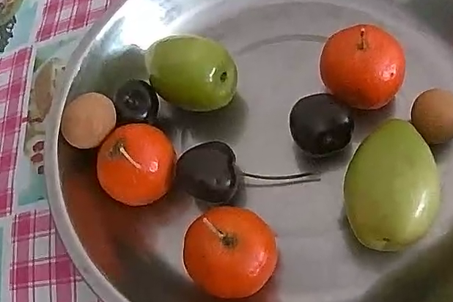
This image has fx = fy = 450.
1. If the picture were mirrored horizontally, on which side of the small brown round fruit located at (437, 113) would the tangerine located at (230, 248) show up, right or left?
Right.
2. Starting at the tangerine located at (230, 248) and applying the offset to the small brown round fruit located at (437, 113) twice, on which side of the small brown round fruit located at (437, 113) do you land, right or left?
Right.
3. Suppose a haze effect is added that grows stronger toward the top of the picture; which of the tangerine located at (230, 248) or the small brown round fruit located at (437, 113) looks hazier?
The small brown round fruit.
